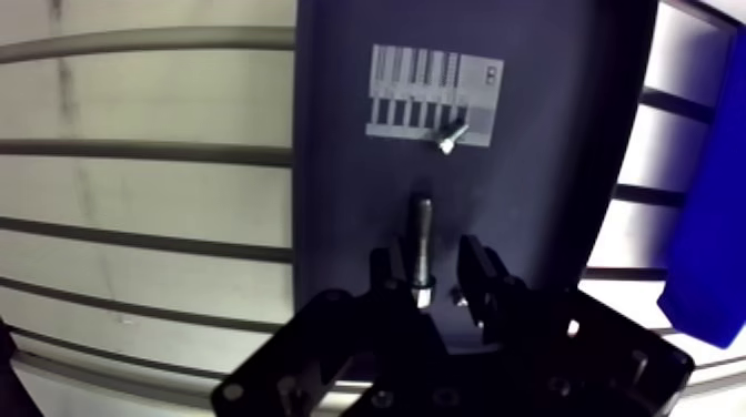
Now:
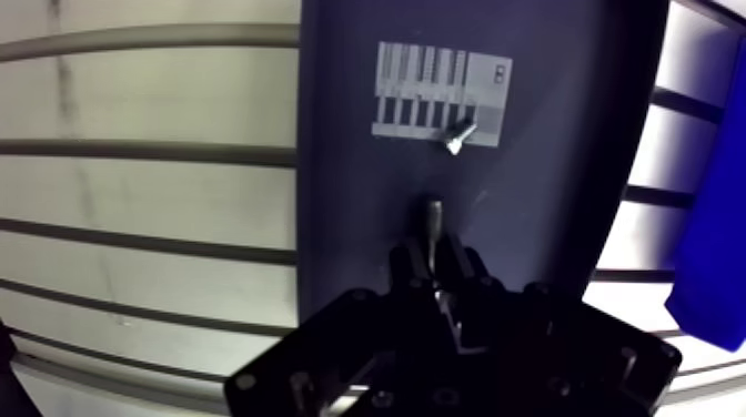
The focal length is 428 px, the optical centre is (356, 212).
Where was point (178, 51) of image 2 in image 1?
[177, 53]
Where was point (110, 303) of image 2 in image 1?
[109, 301]
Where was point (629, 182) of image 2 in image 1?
[620, 181]
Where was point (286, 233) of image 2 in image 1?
[283, 231]
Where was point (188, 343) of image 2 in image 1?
[186, 340]
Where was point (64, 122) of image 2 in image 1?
[66, 122]
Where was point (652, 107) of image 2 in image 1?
[641, 107]
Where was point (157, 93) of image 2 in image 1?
[156, 95]
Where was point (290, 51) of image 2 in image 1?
[286, 53]
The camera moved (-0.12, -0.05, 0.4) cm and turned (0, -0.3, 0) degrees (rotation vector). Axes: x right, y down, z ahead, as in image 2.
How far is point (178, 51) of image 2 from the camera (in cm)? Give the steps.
Match in image 1: (177, 53)
Lens distortion: too large to triangulate
Depth by eye ≈ 14.9 cm
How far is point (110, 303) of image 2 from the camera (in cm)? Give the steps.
Match in image 1: (109, 301)
Lens distortion: too large to triangulate
Depth by eye ≈ 22.0 cm
